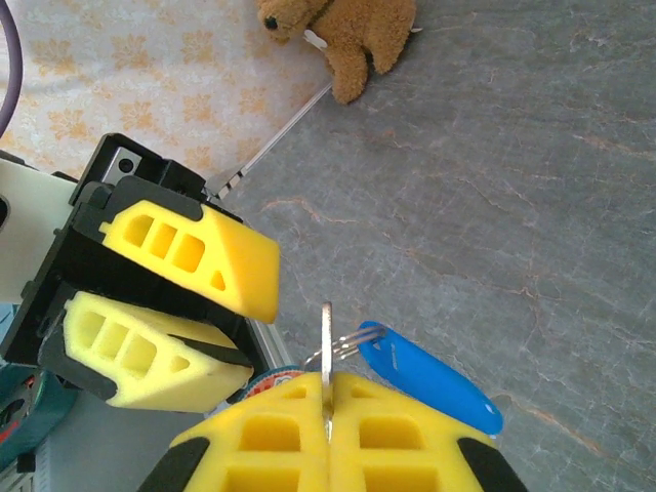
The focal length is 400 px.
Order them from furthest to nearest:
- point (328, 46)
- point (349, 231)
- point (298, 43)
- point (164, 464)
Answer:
point (298, 43)
point (328, 46)
point (349, 231)
point (164, 464)

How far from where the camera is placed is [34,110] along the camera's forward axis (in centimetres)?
55.7

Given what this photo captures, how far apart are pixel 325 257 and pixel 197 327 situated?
14.38 inches

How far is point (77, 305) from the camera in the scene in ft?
0.431

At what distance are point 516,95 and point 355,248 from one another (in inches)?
10.02

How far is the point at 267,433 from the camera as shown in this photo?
73mm

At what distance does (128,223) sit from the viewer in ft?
0.436

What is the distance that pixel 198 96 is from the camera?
0.646m

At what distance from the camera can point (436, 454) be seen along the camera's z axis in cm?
6.1

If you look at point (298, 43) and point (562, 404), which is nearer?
point (562, 404)

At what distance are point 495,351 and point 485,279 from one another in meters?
0.069

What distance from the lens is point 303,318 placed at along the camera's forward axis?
1.619 feet

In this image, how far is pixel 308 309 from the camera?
496 millimetres

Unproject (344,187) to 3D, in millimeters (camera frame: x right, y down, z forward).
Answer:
(17, -75, 542)

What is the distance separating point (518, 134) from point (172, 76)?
1.638 ft

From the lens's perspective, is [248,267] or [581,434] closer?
[248,267]

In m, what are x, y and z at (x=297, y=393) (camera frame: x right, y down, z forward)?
(-0.007, 0.030, 0.081)
